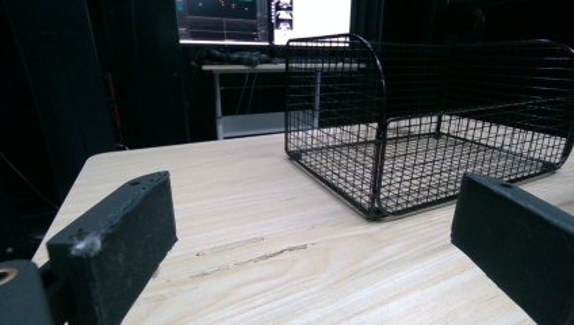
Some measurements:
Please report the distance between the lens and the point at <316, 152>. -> 0.465 metres
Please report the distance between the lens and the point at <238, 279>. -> 0.207 metres
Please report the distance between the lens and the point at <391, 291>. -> 0.197 metres
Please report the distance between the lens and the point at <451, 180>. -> 0.364 metres
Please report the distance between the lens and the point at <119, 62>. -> 1.713 metres
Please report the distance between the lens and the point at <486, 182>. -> 0.072 metres
